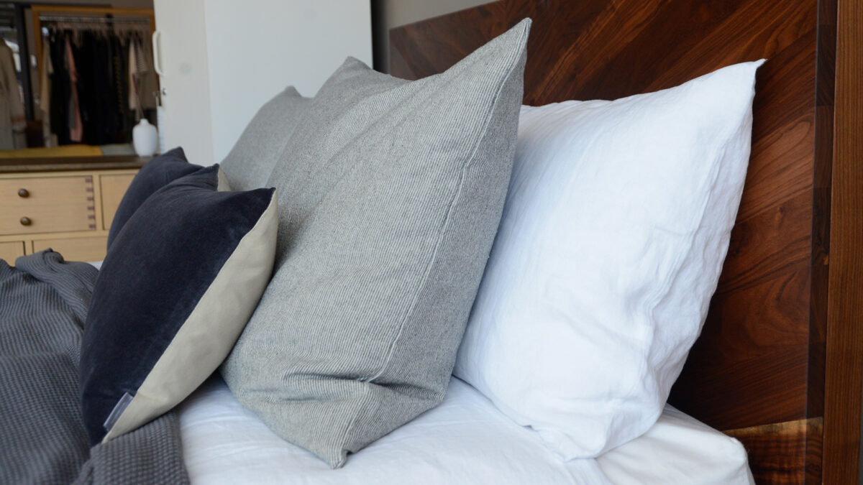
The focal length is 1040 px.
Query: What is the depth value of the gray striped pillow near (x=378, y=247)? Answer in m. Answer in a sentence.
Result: The distance from the camera to the gray striped pillow near (x=378, y=247) is 1.33 meters.
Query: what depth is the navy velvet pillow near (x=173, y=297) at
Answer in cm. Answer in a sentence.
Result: The navy velvet pillow near (x=173, y=297) is at a depth of 135 centimeters.
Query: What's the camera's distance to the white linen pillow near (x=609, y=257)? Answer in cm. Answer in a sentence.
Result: The distance from the camera to the white linen pillow near (x=609, y=257) is 134 centimeters.
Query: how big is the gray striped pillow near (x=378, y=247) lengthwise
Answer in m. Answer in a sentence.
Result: Physically, the gray striped pillow near (x=378, y=247) is about 0.62 meters in length.
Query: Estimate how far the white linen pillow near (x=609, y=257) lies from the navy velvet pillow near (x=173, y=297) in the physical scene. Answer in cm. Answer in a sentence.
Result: As the crow flies, the navy velvet pillow near (x=173, y=297) to the white linen pillow near (x=609, y=257) is 56 centimeters.
